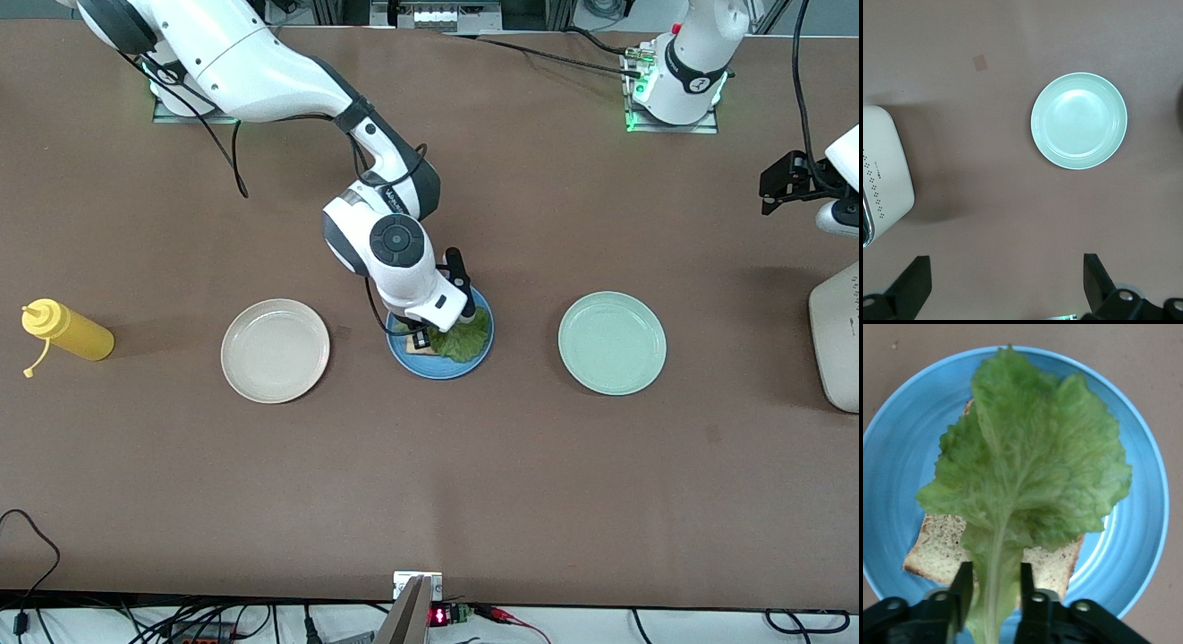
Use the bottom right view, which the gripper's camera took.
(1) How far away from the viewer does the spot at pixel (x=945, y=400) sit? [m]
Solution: About 0.164 metres from the camera.
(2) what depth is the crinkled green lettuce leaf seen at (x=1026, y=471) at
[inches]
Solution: 5.2 inches.
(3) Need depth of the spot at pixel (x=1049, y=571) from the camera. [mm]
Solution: About 171 millimetres.
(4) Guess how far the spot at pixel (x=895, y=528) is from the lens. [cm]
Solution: Depth: 17.1 centimetres.
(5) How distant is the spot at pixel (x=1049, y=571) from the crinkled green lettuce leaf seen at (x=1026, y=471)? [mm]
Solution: Just about 77 millimetres.
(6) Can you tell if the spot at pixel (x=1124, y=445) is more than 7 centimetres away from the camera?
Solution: yes
